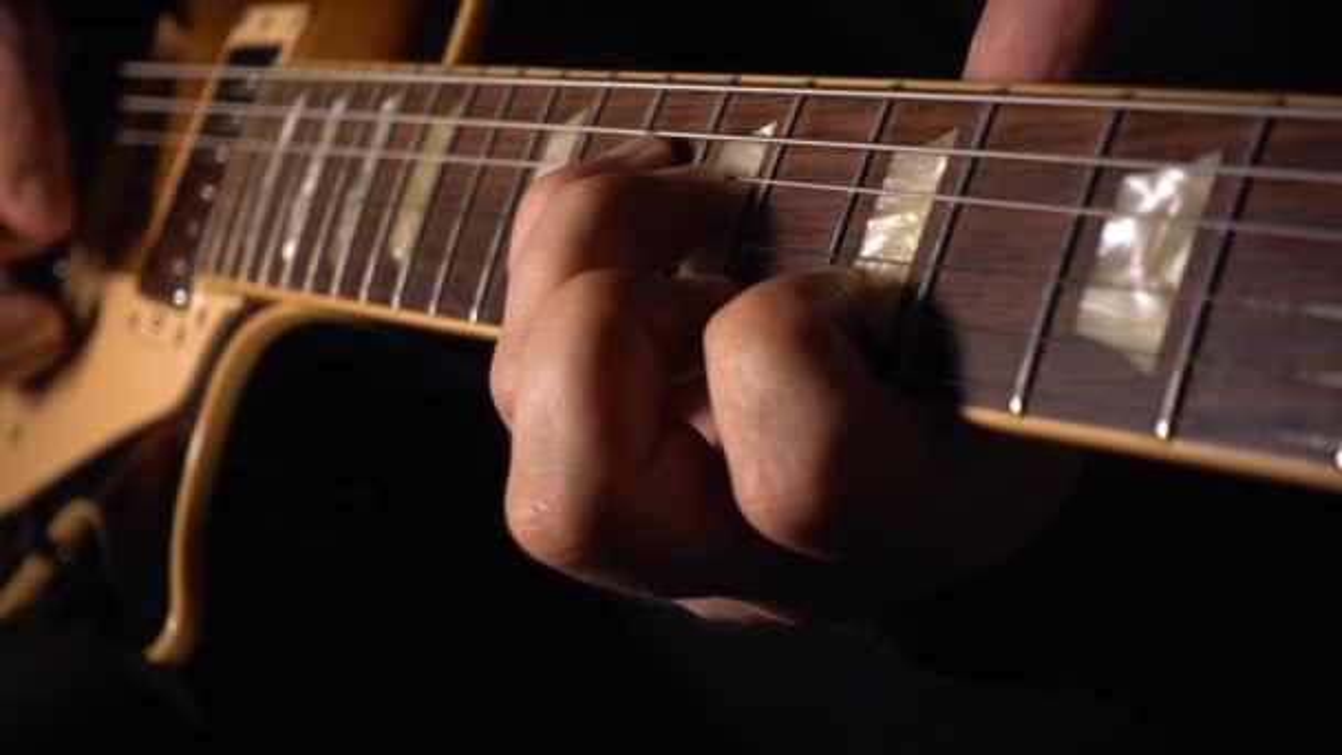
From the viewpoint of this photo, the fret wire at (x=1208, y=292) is 8.2 in away.
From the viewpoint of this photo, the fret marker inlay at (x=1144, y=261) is 8.4 in away.
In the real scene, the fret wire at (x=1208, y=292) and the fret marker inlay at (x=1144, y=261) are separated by 0.4 in, point to point.
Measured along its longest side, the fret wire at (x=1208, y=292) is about 1.7 in.
